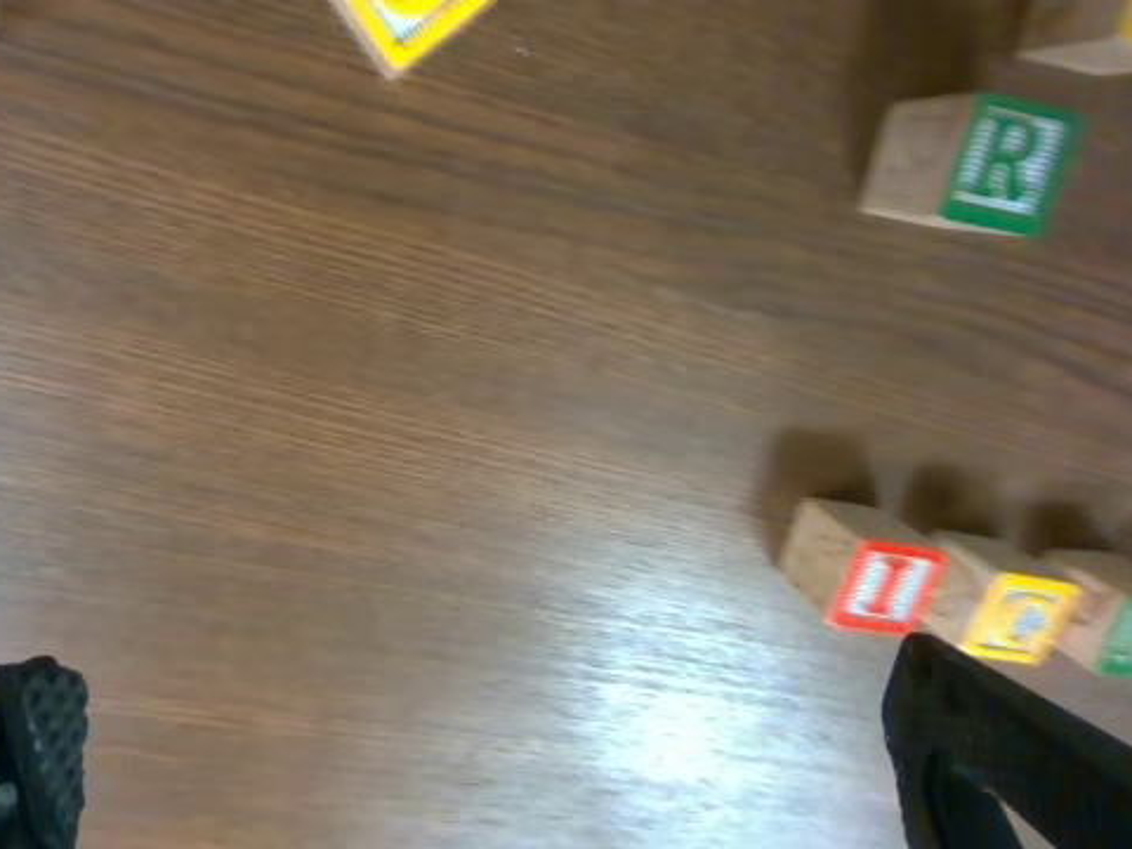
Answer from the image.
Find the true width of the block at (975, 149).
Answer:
3.1 cm
